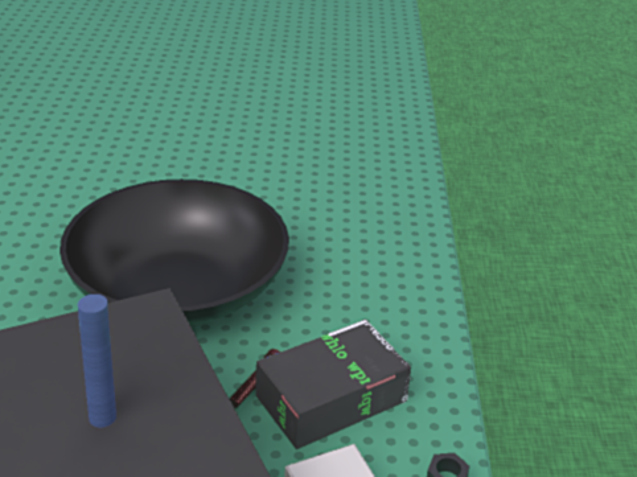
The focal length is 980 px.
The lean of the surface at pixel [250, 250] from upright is 51°.
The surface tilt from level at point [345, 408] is 90°.
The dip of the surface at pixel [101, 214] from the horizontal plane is 66°.
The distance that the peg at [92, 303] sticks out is 2.1 inches.
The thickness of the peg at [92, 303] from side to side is 0.4 inches.
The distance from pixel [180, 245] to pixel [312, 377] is 5.6 inches.
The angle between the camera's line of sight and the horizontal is 36°.
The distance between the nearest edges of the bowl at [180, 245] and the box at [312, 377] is 1.4 inches.
